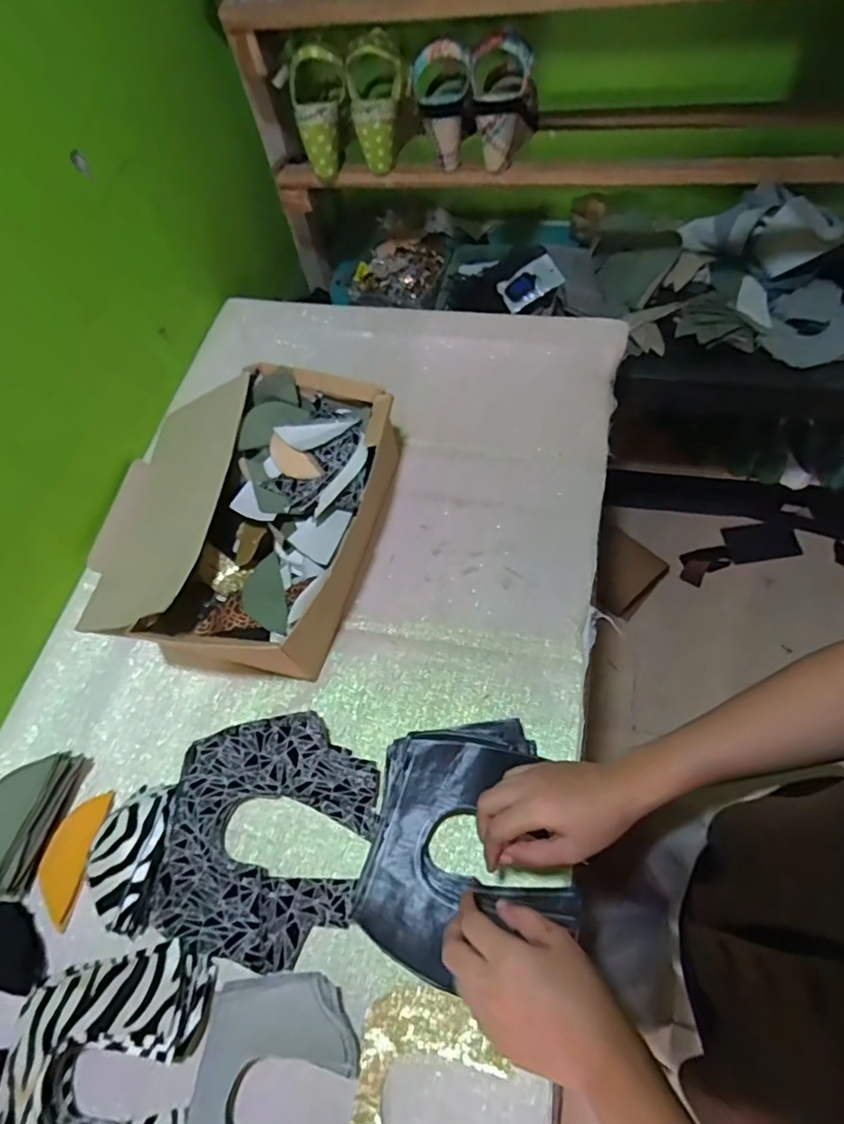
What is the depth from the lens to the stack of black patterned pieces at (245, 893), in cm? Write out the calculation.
Opposite edges: (314, 712), (243, 966)
Real size parallel to the image plane ≈ 24.1 cm
Size in pixels = sqrt((314 - 243)^2 + (966 - 712)^2) = 264 px
Focal length ≈ 560 px
Distance from the camera = focal length * real size / size in pixels = 560 * 24.1 / 264 = 51.1 cm
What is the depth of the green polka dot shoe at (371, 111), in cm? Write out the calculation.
Opposite edges: (369, 30), (388, 173)
Real size parallel to the image plane ≈ 20.4 cm
Size in pixels = sqrt((388 - 369)^2 + (173 - 30)^2) = 144 px
Distance from the camera = focal length * real size / size in pixels = 560 * 20.4 / 144 = 79.3 cm
